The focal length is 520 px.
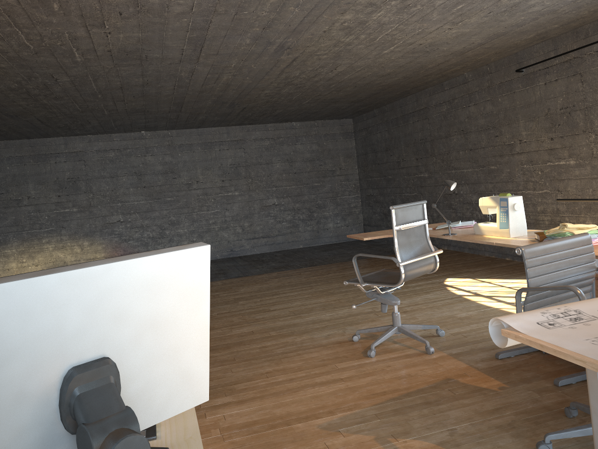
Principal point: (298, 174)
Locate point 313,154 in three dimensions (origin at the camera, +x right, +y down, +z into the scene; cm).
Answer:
(30, -42, 1079)

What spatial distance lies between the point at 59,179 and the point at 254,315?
6.07 metres

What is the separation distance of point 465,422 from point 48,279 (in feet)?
7.62

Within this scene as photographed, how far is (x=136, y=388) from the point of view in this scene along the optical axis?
2.90 feet

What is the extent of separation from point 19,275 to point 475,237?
3.23 m

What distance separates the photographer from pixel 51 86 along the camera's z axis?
5.50 m

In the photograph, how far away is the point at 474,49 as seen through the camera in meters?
5.72

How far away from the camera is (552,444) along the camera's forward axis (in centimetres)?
214

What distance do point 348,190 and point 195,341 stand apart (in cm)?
1009

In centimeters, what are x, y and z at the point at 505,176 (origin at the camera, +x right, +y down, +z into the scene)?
(260, 2, 649)

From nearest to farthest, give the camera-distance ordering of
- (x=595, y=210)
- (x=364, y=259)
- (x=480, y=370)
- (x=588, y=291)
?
(x=588, y=291) < (x=480, y=370) < (x=595, y=210) < (x=364, y=259)

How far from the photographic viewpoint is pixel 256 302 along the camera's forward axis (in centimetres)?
555

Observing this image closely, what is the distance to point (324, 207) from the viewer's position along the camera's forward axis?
1080 centimetres

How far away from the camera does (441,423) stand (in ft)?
8.18

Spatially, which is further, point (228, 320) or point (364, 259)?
point (364, 259)

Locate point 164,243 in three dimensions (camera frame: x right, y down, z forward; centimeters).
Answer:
(-258, 132, 988)

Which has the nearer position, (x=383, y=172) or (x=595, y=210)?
(x=595, y=210)

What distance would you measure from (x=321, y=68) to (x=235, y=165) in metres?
4.80

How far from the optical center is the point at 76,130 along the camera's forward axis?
8830 mm

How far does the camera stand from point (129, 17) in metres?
3.67

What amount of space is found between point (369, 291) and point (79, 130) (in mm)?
6830

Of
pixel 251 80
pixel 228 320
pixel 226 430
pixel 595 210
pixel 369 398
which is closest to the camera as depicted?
pixel 226 430

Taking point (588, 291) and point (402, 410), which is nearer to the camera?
point (588, 291)
